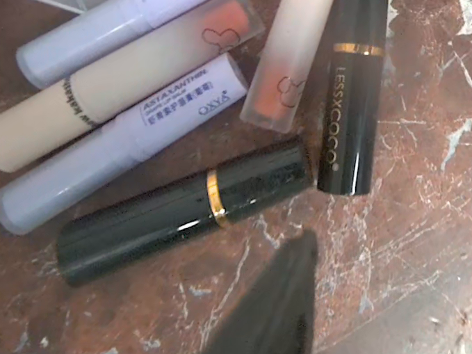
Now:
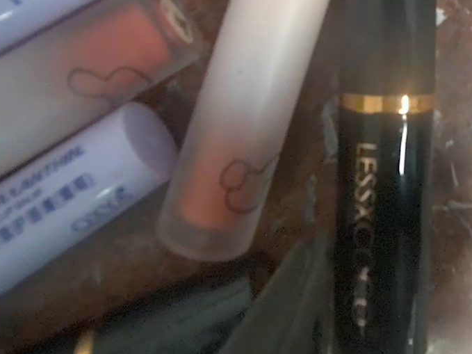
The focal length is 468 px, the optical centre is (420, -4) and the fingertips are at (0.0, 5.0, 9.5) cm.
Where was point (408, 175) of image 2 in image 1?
[372, 87]
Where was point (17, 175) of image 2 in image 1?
[174, 83]
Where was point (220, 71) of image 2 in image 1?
[276, 33]
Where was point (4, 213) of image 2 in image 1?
[166, 101]
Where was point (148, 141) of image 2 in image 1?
[237, 71]
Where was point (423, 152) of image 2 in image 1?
[376, 78]
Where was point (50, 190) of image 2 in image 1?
[190, 90]
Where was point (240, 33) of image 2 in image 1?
[287, 14]
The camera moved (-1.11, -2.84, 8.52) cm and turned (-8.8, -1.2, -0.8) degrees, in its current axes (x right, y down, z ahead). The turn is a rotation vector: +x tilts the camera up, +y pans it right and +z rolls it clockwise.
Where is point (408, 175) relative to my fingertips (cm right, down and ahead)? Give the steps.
Same point in image 1: (372, 87)
Lens distortion: small
Corrected for the turn = (372, 87) rotated by (8.8, 1.2, 0.8) degrees = (382, 13)
Shift in y = 13 − 175 = -162 px
Pixels from centre = 13 − (-4) = 17 px
Depth = (focal length × move down − pixels from centre × move ahead) ÷ shift = (468 × (-2.84) − 17 × 8.52) ÷ (-162) = (-1329.12 − 144.84) ÷ (-162) = -1473.96 ÷ (-162) = 9.1 cm
Right of the camera ≈ -0.2 cm
Down from the camera ≈ 3.3 cm
From the fingertips = (right, down, depth) − fingertips = (-0.2, 3.3, 9.1) − (0.0, 5.0, 9.5) = (-0.2, -1.7, -0.4) cm
Between the fingers? maybe
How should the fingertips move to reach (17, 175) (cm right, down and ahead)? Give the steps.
Same point in image 1: (174, 83)
Lens distortion: small
Corrected for the turn = (174, 83) rotated by (8.8, 1.2, 0.8) degrees = (189, 6)
Shift in x = 189 − 17 = 172 px
Pixels from centre = 189 − 420 = -231 px
Depth = (focal length × move right − pixels from centre × move ahead) ÷ shift = (468 × (-1.11) − (-231) × 8.52) ÷ 172 = (-519.48 − (-1968.12)) ÷ 172 = 1448.64 ÷ 172 = 8.4 cm
Right of the camera ≈ -7.3 cm
Down from the camera ≈ 3.0 cm
From the fingertips = (right, down, depth) − fingertips = (-7.3, 3.0, 8.4) − (0.0, 5.0, 9.5) = (-7.3, -2.0, -1.1) cm
Between the fingers? no
